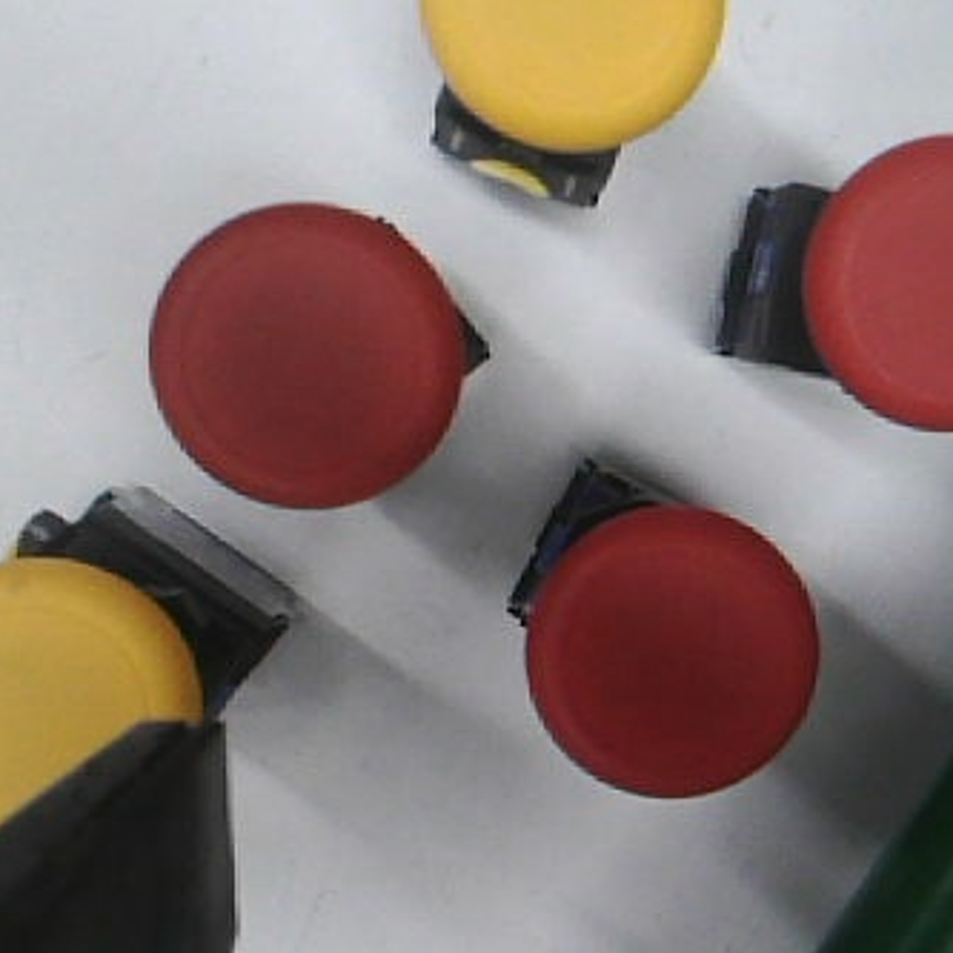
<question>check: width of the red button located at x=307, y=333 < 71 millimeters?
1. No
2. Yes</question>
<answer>2. Yes</answer>
